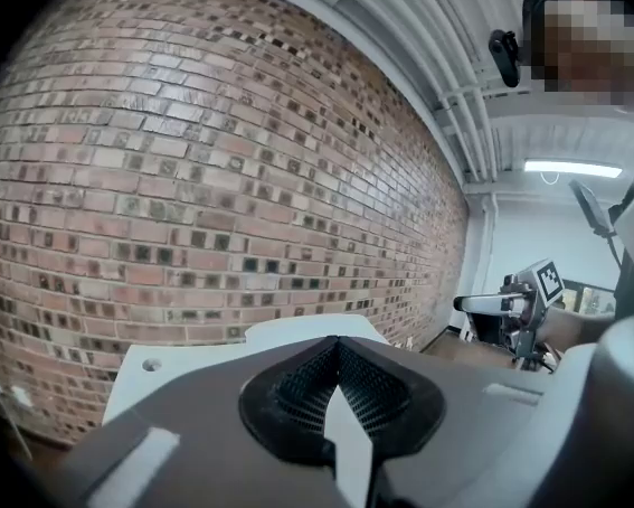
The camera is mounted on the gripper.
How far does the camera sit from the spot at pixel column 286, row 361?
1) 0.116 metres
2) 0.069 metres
2) 0.069 metres
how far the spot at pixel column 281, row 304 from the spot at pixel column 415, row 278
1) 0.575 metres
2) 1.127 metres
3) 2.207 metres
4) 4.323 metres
2) 1.127 metres
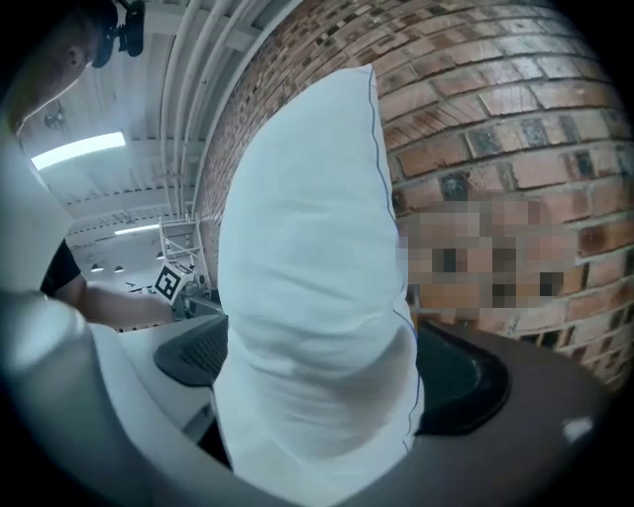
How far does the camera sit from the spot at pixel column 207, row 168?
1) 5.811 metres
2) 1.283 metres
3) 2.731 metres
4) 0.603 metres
2) 1.283 metres
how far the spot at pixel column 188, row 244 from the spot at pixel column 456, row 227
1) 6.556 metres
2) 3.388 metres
2) 3.388 metres
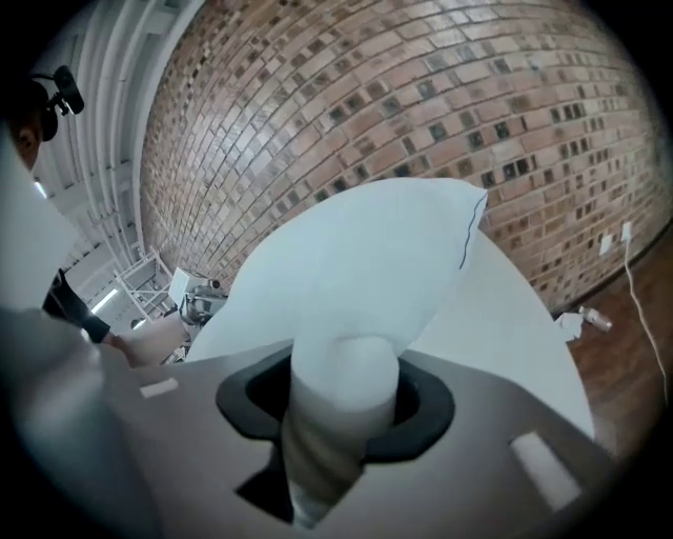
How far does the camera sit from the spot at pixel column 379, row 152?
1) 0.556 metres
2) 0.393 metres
2) 0.393 metres
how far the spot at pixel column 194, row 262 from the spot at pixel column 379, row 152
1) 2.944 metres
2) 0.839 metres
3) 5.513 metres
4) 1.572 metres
4) 1.572 metres
